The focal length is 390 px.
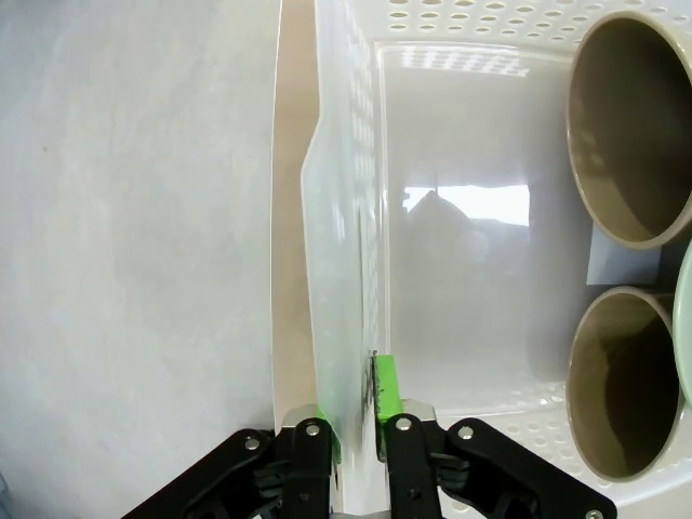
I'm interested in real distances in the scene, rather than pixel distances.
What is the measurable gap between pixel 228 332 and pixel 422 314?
1.06 metres

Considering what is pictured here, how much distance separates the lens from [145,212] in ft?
3.64

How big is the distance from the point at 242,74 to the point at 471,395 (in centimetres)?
104.0

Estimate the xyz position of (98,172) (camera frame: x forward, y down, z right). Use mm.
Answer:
(1107, -310, -824)

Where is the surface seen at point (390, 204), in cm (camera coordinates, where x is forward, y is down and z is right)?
(17.4, -2.7, 2.0)

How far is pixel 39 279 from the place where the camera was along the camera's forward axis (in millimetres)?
1252

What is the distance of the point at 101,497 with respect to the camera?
1.59m

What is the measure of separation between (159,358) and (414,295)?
1284 millimetres

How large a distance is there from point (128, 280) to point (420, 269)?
1.25 m

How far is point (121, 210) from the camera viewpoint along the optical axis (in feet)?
3.67

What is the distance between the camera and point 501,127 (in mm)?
160

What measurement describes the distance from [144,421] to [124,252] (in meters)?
0.69

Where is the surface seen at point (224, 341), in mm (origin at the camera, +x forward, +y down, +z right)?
(1168, 236, -377)

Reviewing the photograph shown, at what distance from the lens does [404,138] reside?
0.17 meters

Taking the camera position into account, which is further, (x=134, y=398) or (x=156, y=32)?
(x=134, y=398)

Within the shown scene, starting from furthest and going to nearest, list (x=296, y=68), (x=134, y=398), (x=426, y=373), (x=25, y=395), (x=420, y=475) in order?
(x=25, y=395)
(x=134, y=398)
(x=426, y=373)
(x=296, y=68)
(x=420, y=475)

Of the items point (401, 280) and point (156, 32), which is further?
point (156, 32)

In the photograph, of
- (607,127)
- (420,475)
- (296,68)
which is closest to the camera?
(420,475)

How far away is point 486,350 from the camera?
0.615ft

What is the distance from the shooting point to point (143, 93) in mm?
1023

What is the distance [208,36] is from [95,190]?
63.1cm

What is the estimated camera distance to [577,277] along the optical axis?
0.570 ft

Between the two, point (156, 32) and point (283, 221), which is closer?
point (283, 221)
